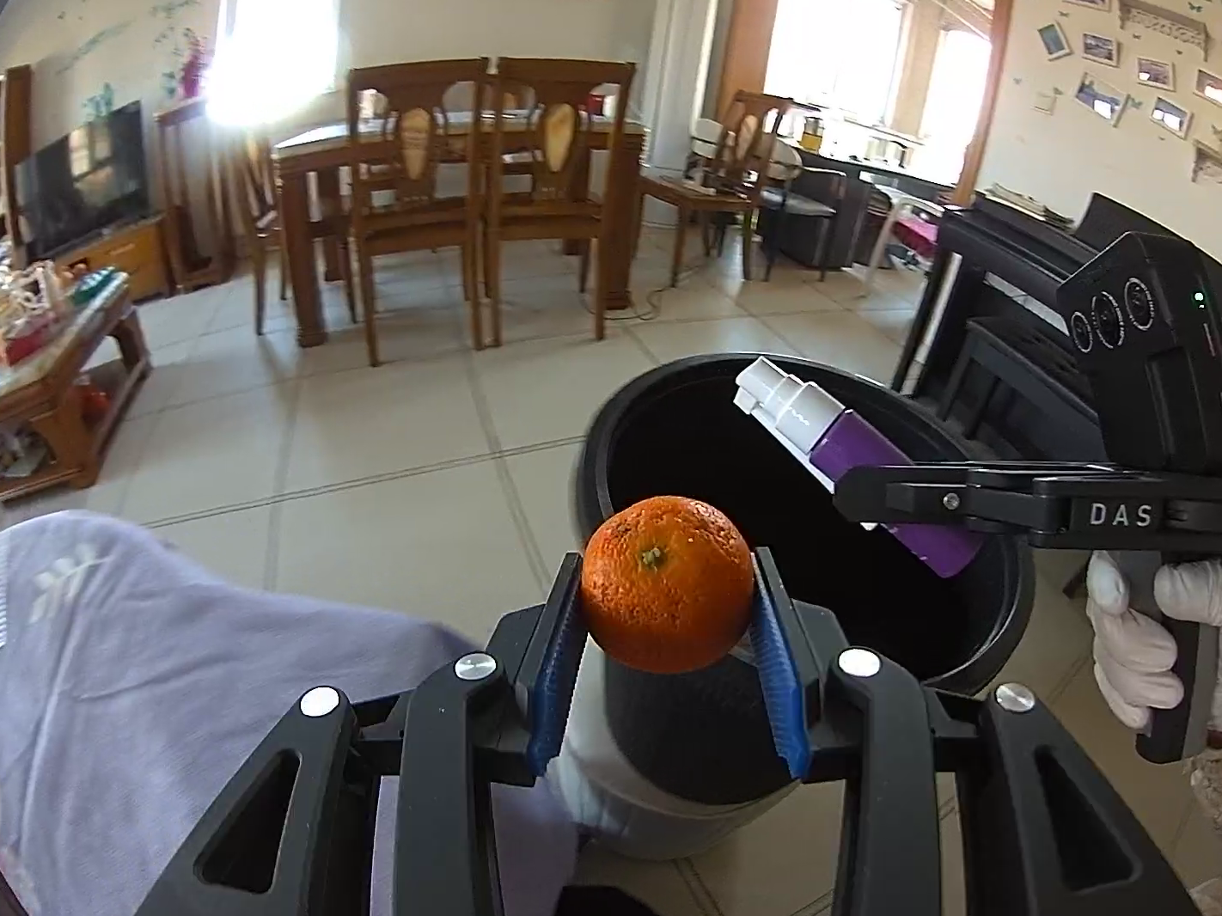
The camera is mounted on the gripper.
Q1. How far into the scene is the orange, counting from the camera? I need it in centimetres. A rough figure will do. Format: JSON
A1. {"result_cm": 10}

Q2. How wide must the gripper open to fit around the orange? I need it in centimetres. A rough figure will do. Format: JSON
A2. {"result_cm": 4}

